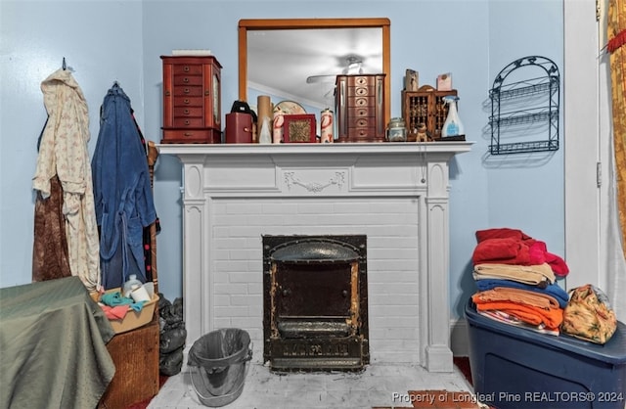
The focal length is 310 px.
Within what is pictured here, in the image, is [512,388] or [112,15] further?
[112,15]

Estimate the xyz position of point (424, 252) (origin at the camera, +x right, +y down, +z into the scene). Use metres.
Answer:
(0.69, 0.30, 1.94)

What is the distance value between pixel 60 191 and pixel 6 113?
1.34ft

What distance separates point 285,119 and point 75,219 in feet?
4.15

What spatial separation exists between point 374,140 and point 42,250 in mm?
1859

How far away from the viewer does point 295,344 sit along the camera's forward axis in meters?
1.92

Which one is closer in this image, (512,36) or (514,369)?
(514,369)

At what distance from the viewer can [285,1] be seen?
2105mm

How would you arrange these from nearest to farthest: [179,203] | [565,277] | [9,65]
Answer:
[9,65]
[565,277]
[179,203]

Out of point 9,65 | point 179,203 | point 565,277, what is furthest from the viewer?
point 179,203

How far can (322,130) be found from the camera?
1932 mm

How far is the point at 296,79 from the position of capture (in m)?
2.07

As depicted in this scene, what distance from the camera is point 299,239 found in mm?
1984

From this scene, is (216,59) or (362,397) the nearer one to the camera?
(362,397)

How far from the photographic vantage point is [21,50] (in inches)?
59.1

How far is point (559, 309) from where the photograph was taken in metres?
1.43

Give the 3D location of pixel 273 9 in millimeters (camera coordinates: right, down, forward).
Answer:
(-266, -1308, 2105)

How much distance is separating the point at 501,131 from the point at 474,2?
34.5 inches

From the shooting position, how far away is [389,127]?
6.27 ft

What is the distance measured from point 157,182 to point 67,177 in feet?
1.88

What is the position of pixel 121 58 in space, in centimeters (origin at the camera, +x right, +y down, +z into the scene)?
(-124, -95, 203)

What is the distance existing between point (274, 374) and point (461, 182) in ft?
5.60

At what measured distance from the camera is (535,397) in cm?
140
